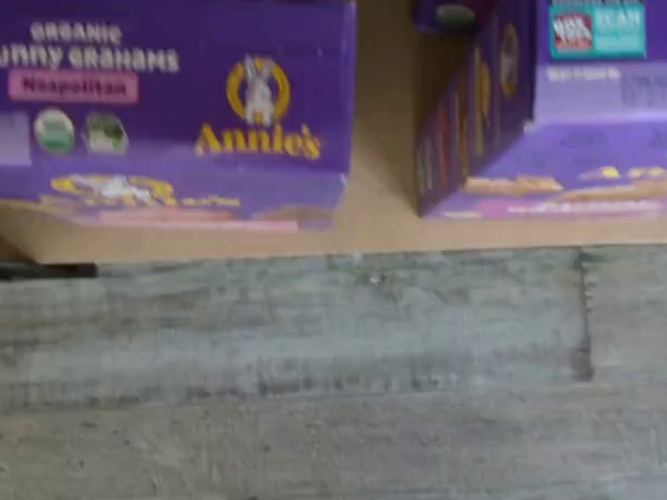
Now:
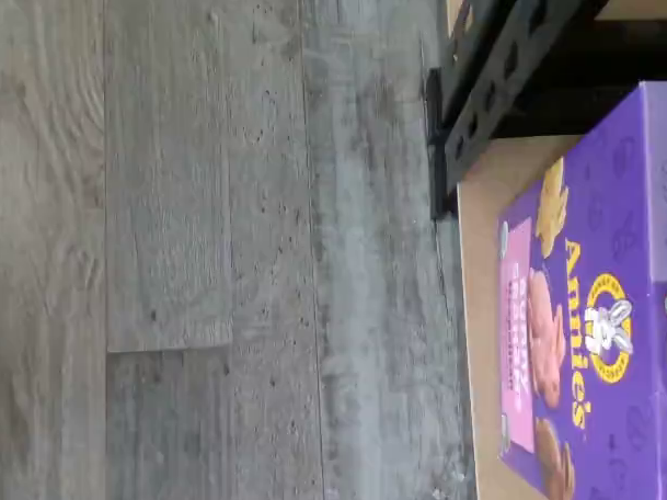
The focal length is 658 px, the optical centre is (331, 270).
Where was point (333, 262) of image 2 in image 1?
hidden
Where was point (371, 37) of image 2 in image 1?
out of view
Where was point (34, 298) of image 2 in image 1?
out of view
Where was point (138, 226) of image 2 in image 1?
hidden
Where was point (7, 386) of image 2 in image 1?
out of view
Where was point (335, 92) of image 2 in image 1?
out of view
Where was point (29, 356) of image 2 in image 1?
out of view
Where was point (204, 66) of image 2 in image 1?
out of view
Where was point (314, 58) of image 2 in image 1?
out of view
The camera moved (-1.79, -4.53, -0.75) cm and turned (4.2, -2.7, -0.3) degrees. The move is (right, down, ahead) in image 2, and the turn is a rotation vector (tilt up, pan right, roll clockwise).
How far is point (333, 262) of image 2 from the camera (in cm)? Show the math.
Same point in image 1: hidden, so can't triangulate
Depth: about 45.7 cm
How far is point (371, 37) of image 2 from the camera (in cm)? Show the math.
Same point in image 1: out of view, so can't triangulate
Depth: about 48.5 cm
